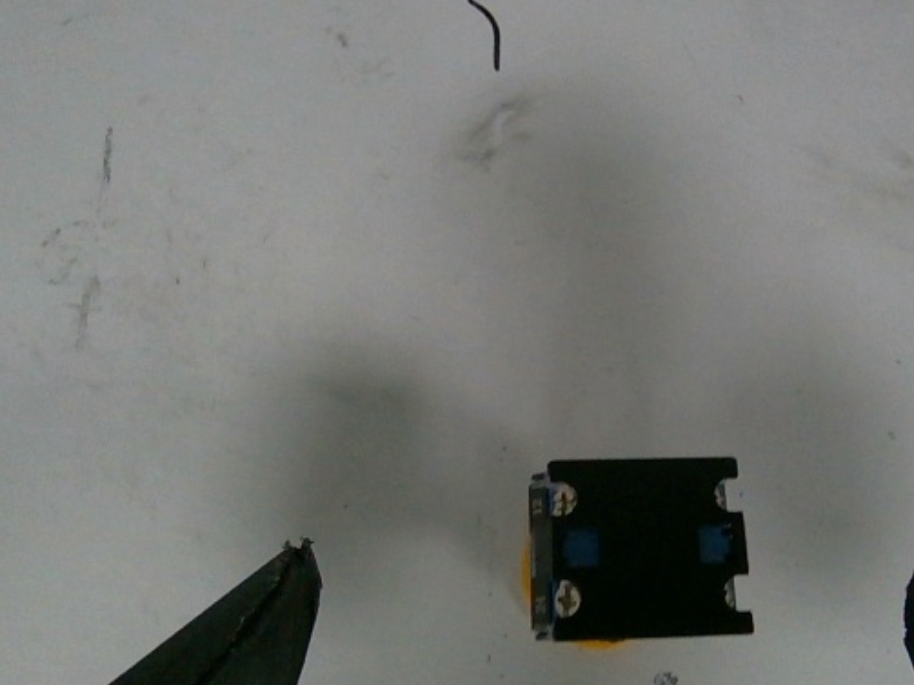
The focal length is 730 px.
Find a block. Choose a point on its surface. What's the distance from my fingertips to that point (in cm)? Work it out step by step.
Where the fingertips would meet: pixel (600, 554), depth ≈ 10.2 cm
Block: pixel (642, 551), depth ≈ 11.8 cm
Ahead = object depth − fingertip depth = 11.8 − 10.2 = 1.6 cm
Right of the fingertips ≈ 0.8 cm
Down from the fingertips ≈ 0.3 cm
Distance = √(ahead² + right² + down²) = √(1.6² + 0.8² + 0.3²) = 1.8 cm
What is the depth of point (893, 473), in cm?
20.2
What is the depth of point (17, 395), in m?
0.198
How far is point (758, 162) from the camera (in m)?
0.230
